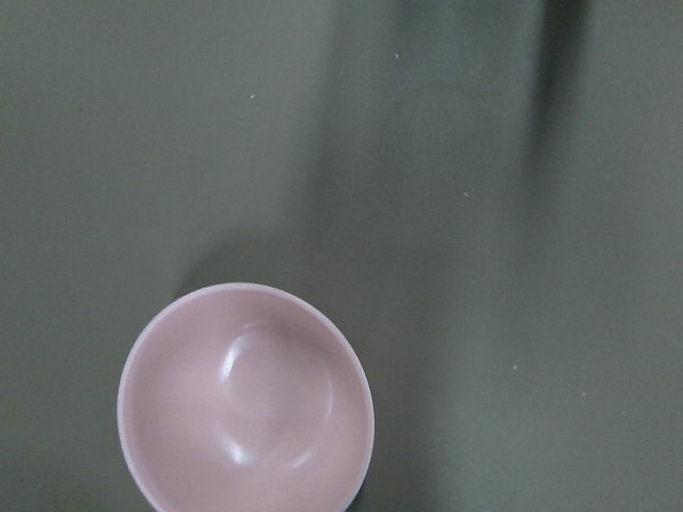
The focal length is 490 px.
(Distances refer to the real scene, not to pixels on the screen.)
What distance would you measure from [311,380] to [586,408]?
0.514 ft

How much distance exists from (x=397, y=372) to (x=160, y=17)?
267 mm

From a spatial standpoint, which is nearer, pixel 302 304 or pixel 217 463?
pixel 302 304

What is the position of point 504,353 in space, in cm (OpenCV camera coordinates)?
(9.2, 5.7, 28.2)

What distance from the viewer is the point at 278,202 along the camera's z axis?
30.1cm

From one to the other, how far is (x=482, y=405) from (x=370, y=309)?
8.4 centimetres

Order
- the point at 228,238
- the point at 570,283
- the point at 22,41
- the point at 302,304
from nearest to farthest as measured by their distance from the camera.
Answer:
the point at 302,304
the point at 570,283
the point at 228,238
the point at 22,41

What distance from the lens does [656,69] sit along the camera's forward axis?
0.27 metres

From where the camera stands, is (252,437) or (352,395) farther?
(252,437)

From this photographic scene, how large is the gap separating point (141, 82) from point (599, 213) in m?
0.29

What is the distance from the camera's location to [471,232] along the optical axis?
0.935 feet

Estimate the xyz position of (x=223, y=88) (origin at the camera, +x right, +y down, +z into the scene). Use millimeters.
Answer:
(-74, -104, 307)

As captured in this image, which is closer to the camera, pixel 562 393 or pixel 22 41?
pixel 562 393

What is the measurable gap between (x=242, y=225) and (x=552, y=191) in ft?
0.60

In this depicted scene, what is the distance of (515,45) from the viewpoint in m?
0.28

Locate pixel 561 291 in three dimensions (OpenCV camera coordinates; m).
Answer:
(0.123, 0.021, 0.278)

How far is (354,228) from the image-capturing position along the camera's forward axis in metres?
0.29

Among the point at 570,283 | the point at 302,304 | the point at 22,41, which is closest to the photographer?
the point at 302,304

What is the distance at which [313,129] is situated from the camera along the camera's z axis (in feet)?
0.98

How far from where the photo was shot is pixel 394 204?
0.956 feet

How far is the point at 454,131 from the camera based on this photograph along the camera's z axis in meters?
0.29

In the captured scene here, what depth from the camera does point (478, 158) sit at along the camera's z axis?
0.933 feet

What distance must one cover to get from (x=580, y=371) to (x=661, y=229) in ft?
0.29
